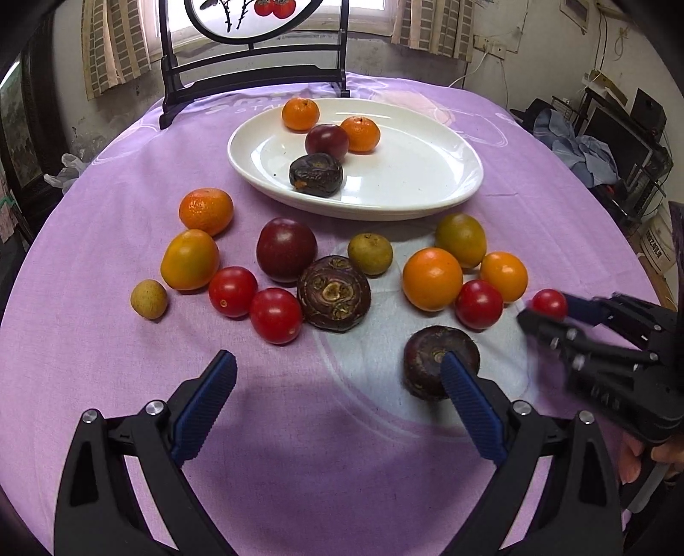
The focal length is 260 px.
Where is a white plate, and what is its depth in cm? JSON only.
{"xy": [423, 168], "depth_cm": 24.6}
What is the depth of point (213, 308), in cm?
15.1
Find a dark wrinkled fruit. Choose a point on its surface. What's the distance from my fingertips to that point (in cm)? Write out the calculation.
Where the fingertips would meet: at (337, 350), depth ≈ 13.1 cm
Dark wrinkled fruit: at (333, 294), depth ≈ 14.1 cm
Forward = object depth - fingertip depth = 14.1 - 13.1 = 1.0 cm
Right of the fingertips ≈ -0.2 cm
Down from the fingertips ≈ -2.8 cm
Total distance = √(forward² + right² + down²) = √(1.0² + (-0.2)² + (-2.8)²) = 3.0 cm
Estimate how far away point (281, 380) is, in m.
0.130
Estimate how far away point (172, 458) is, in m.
0.047
